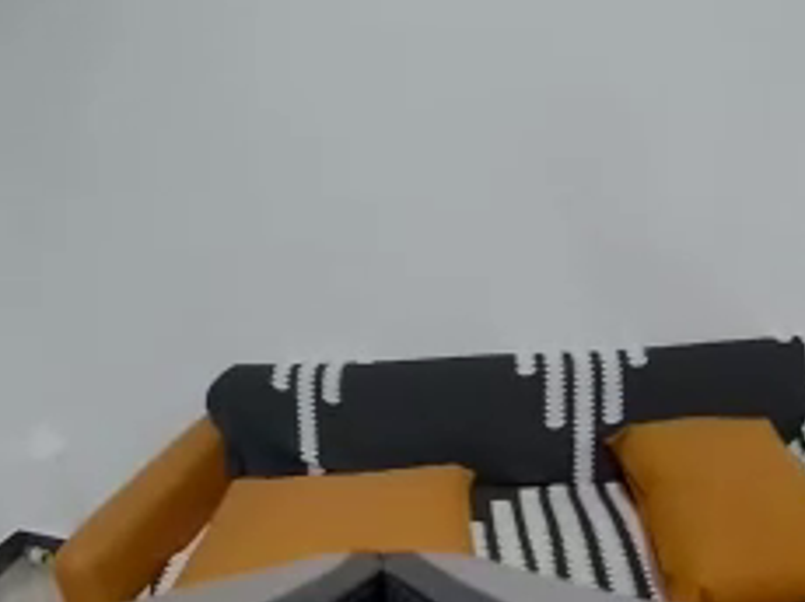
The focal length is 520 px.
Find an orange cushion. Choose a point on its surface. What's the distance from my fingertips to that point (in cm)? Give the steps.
Where the fingertips would meet: pixel (383, 538), depth ≈ 11.0 cm
Orange cushion: pixel (271, 523), depth ≈ 92.2 cm
Ahead = object depth − fingertip depth = 92.2 − 11.0 = 81.2 cm
Right of the fingertips ≈ -14.8 cm
Down from the fingertips ≈ 36.6 cm
Straight-line distance = √(ahead² + right² + down²) = √(81.2² + (-14.8)² + 36.6²) = 90.3 cm
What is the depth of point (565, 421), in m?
1.119
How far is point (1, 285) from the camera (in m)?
1.408
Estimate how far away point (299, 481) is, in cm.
105.4
